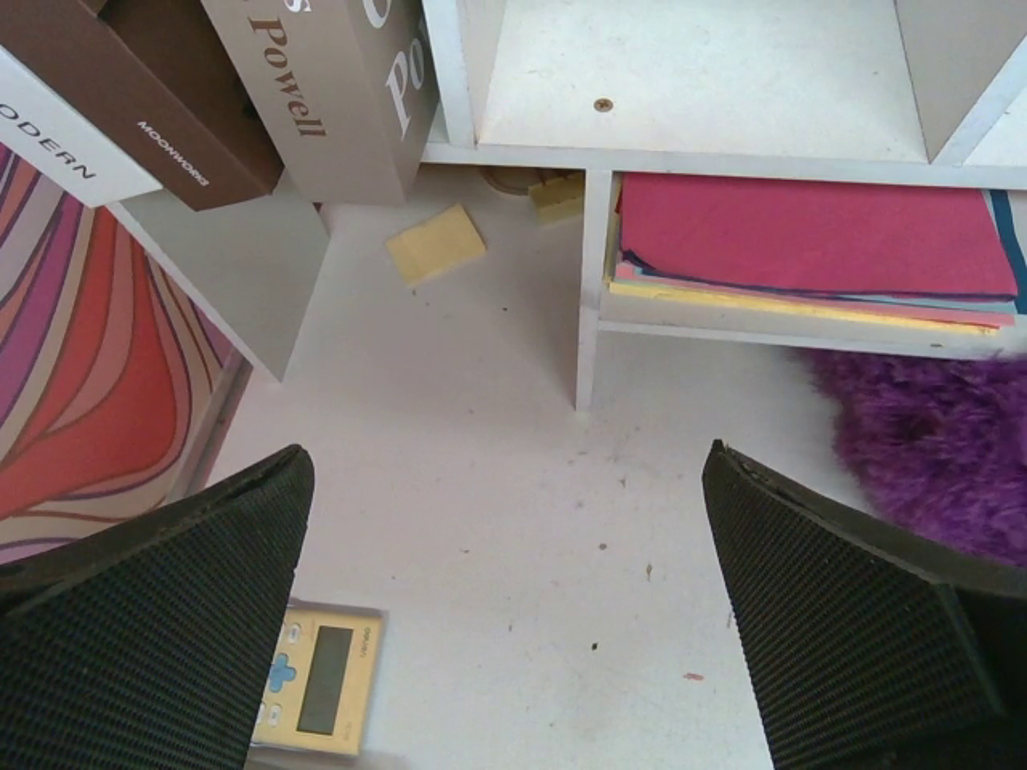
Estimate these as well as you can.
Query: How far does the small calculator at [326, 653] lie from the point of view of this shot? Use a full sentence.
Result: The distance from the camera to the small calculator at [326, 653] is 39.0 cm.
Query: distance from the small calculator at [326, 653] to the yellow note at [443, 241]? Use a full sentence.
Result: Taking depth into account, the small calculator at [326, 653] and the yellow note at [443, 241] are 33.4 cm apart.
